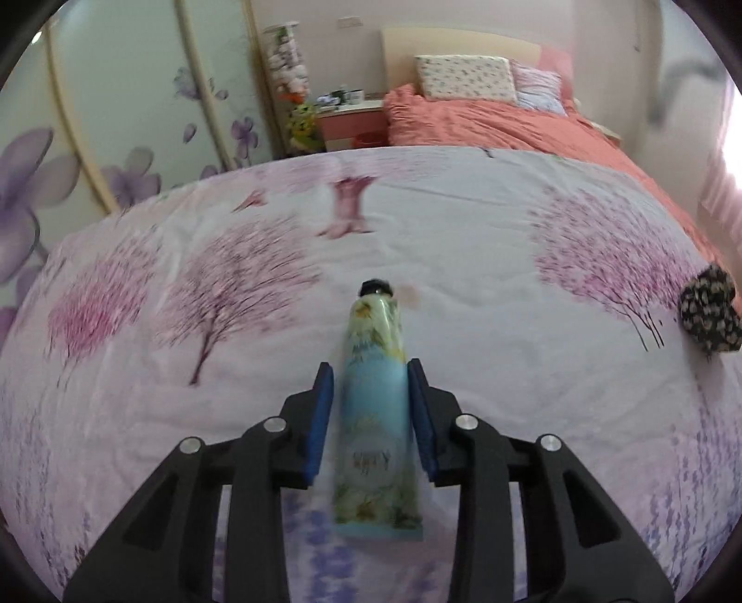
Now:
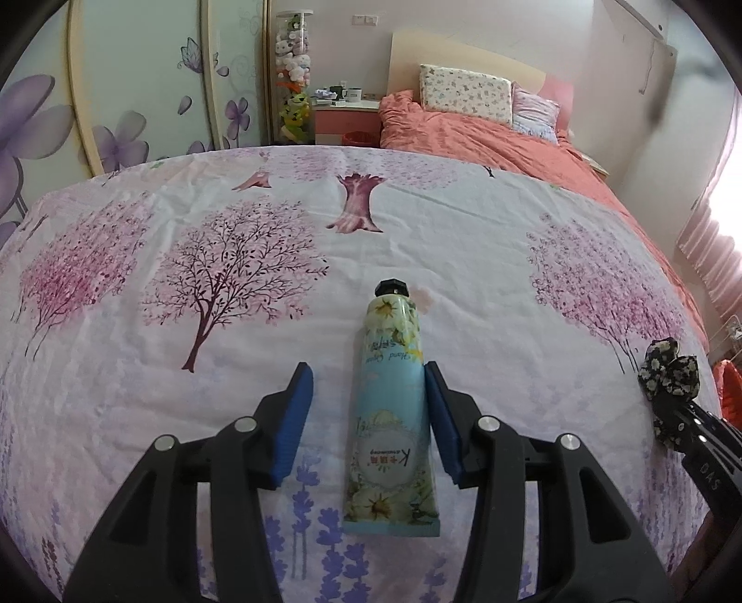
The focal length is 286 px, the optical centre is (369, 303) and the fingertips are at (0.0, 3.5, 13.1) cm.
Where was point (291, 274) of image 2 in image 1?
[284, 286]
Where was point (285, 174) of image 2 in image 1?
[280, 188]
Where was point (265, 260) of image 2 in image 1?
[260, 276]
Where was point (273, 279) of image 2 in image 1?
[267, 293]
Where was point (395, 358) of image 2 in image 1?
[374, 359]
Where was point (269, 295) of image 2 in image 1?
[263, 309]
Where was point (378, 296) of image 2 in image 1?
[360, 298]
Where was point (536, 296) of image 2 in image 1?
[540, 276]
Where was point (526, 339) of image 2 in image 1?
[528, 325]
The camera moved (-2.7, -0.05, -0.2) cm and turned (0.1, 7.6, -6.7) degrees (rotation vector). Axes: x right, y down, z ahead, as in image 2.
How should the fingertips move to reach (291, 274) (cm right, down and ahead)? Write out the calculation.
Match in image 1: (284, 286)
Lens distortion: small
With the camera's turn undone = (284, 286) rotated by (-0.1, -7.6, 6.7) degrees = (244, 273)
Shift in x = 244 - 291 = -47 px
Pixels from centre = 244 - 369 = -125 px
Depth = (focal length × move right - pixels from centre × move ahead) / shift = (286 × (-2.7) - (-125) × (-0.2)) / (-47) = (-772.2 - 25) / (-47) = -797.2 / (-47) = 17.0 cm
Right of the camera ≈ -4.8 cm
Down from the camera ≈ -1.8 cm
From the fingertips = (right, down, depth) - fingertips = (-4.8, -1.8, 17.0) - (0.0, 3.5, 13.1) = (-4.8, -5.3, 3.9) cm
Is that point where the fingertips would close? no
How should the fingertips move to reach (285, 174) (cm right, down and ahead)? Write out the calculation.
Match in image 1: (280, 188)
Lens distortion: significant, but it mostly cancels in the depth
With the camera's turn undone = (280, 188) rotated by (-0.1, -7.6, 6.7) degrees = (252, 171)
Shift in x = 252 - 285 = -33 px
Pixels from centre = 252 - 369 = -117 px
Depth = (focal length × move right - pixels from centre × move ahead) / shift = (286 × (-2.7) - (-117) × (-0.2)) / (-33) = (-772.2 - 23.4) / (-33) = -795.6 / (-33) = 24.1 cm
Right of the camera ≈ -7.9 cm
Down from the camera ≈ -12.1 cm
From the fingertips = (right, down, depth) - fingertips = (-7.9, -12.1, 24.1) - (0.0, 3.5, 13.1) = (-7.9, -15.6, 11.0) cm
Is that point where the fingertips would close? no
